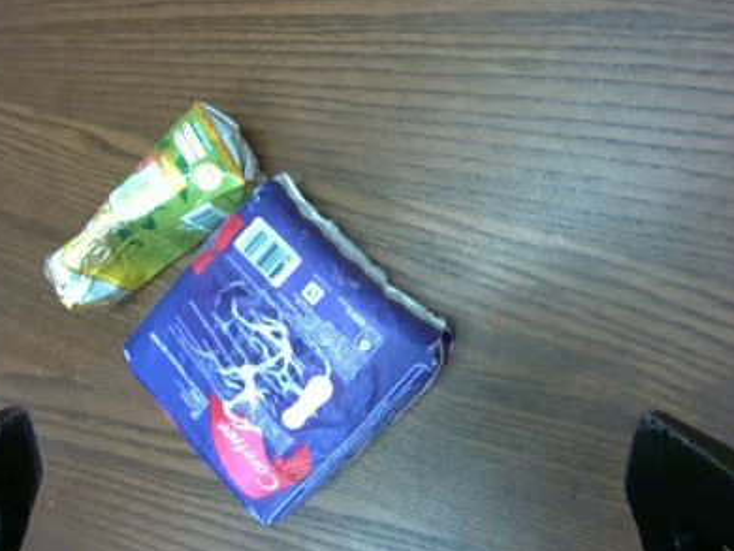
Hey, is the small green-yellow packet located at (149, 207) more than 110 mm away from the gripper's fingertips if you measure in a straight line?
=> yes
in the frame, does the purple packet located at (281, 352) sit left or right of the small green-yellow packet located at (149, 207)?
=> right
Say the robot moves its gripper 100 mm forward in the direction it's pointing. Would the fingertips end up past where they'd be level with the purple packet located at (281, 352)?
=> no
